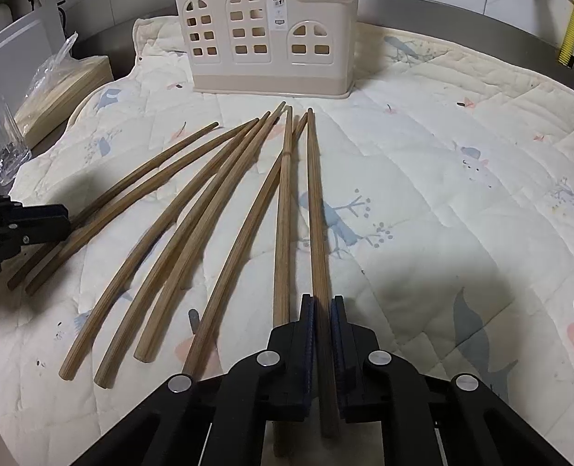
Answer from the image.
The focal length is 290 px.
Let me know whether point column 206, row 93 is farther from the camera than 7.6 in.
Yes

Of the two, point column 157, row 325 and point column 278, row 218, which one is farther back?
Point column 278, row 218

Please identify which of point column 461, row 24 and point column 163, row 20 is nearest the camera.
Point column 461, row 24

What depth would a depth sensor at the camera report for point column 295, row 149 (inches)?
Approx. 8.2 in

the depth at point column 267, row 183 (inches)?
Approx. 7.1 in

